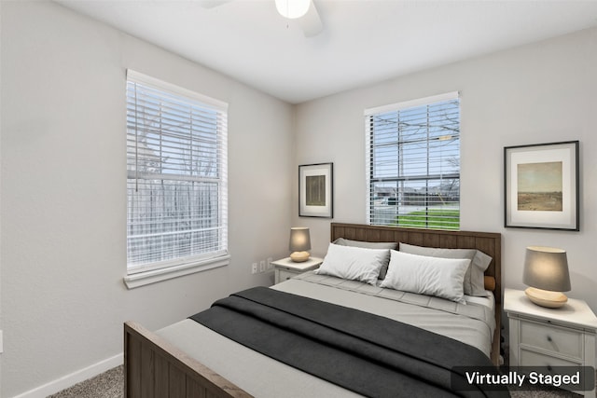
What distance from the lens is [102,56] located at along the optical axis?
2100 millimetres

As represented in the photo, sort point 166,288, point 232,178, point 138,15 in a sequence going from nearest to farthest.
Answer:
point 138,15 < point 166,288 < point 232,178

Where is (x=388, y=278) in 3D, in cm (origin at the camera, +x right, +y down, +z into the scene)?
(76, 67, 237)

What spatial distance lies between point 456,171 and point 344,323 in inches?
76.5

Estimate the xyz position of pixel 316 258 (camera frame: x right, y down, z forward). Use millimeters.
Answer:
(229, 751, 3512)

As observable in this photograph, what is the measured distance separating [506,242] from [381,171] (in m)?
1.34

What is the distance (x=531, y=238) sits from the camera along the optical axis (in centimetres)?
234

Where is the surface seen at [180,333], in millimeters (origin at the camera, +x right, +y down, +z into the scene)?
(-685, 779, 1620)

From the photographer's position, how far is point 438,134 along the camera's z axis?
2807mm

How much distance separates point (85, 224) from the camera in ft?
6.64

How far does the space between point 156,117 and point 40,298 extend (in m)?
1.55

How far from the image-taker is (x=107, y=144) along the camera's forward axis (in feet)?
7.02

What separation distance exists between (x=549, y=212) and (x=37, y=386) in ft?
12.7

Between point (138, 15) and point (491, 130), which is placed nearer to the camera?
point (138, 15)

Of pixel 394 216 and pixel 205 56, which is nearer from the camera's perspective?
pixel 205 56

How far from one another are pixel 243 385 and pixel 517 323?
1968 millimetres

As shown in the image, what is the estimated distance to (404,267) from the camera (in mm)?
2326

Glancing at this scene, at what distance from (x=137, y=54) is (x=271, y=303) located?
2252 mm

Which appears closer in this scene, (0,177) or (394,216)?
(0,177)

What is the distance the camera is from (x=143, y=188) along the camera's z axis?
2.36 m

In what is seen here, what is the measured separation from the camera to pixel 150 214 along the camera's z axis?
7.89 feet

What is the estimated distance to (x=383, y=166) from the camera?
3.18 m

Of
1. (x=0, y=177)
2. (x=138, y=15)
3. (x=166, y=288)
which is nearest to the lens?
(x=0, y=177)
